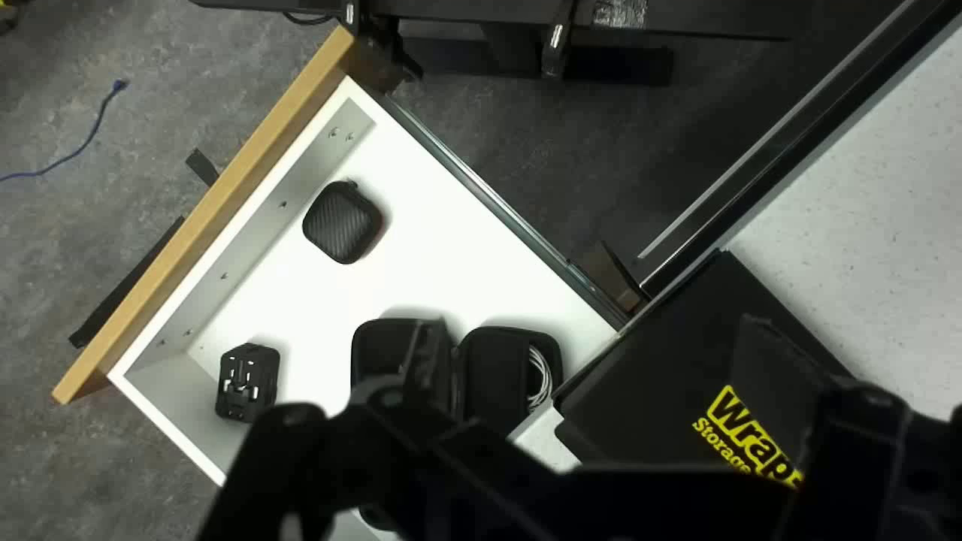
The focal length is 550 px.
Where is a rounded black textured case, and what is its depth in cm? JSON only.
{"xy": [345, 223], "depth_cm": 57.1}
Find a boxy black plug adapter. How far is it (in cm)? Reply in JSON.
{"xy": [246, 382], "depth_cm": 61.5}
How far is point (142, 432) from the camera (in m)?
1.52
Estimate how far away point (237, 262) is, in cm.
57.4
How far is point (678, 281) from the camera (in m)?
0.39
